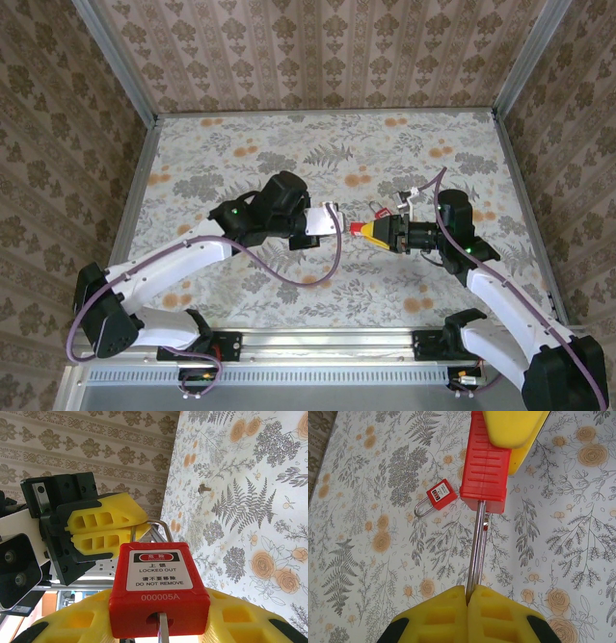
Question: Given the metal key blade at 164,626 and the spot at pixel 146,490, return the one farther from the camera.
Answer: The spot at pixel 146,490 is more distant.

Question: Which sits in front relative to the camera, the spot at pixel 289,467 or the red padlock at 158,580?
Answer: I'd say the red padlock at 158,580.

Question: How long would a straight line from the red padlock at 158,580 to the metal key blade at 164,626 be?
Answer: Roughly 0.017 metres in a straight line.

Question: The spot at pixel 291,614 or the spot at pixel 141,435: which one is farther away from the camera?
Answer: The spot at pixel 141,435 sits farther back.

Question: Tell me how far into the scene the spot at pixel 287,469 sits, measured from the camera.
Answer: That's 0.252 metres.

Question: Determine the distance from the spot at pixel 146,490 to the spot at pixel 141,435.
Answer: I'd say 0.213 metres.

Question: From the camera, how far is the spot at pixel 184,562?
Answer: That's 0.088 metres.

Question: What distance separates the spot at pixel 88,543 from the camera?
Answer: Around 0.166 metres.

